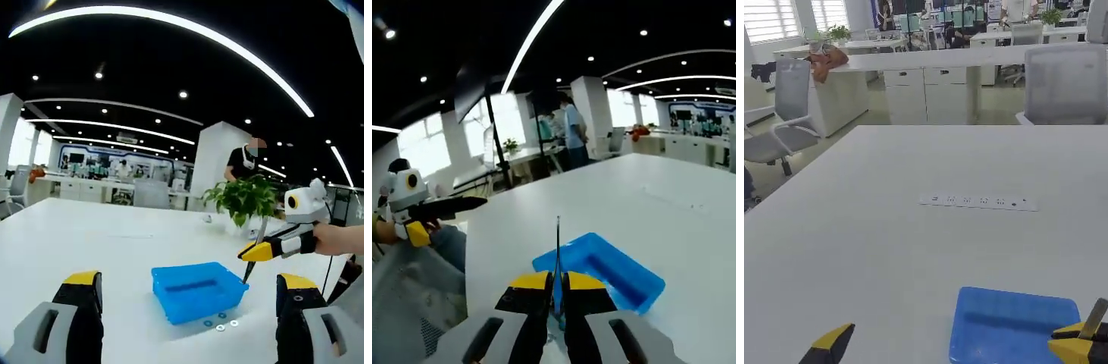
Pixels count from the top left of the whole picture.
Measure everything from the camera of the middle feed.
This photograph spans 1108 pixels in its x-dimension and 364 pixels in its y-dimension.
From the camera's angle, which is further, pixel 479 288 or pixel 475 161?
pixel 475 161

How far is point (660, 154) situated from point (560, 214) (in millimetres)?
2833

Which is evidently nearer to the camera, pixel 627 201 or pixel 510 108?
pixel 627 201

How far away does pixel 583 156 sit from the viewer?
213.8 cm

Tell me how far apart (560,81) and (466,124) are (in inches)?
112.00

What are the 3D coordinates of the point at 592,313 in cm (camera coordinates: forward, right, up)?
(5.0, 1.7, -5.6)

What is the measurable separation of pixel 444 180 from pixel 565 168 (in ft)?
11.08

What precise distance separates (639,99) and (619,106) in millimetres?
1184

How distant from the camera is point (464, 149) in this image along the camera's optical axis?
3.77 meters

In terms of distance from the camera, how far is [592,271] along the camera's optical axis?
24.2 cm

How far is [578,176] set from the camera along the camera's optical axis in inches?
31.03

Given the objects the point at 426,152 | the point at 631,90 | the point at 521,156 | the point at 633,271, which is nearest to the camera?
the point at 633,271

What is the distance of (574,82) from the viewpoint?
369.5 centimetres

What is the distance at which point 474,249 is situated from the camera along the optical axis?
0.36m

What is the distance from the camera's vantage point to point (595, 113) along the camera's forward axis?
3.65m

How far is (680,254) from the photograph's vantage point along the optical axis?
0.21 m

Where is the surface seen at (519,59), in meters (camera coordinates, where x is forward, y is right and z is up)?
(2.140, -0.615, 2.151)

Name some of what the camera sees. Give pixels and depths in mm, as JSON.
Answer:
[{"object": "container", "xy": [615, 273], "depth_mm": 216}]
